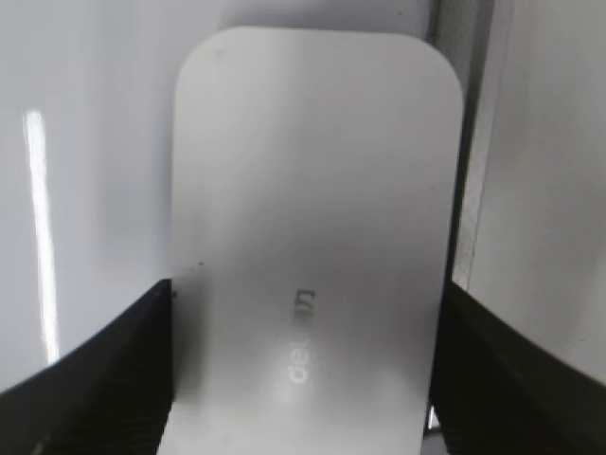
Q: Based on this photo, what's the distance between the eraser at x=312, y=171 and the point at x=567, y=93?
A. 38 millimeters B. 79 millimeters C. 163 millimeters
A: B. 79 millimeters
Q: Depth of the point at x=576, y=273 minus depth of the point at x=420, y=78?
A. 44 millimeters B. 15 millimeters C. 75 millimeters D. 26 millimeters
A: A. 44 millimeters
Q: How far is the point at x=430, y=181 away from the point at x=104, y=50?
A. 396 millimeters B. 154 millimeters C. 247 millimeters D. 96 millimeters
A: D. 96 millimeters
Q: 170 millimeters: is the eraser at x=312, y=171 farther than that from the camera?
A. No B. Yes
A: A. No
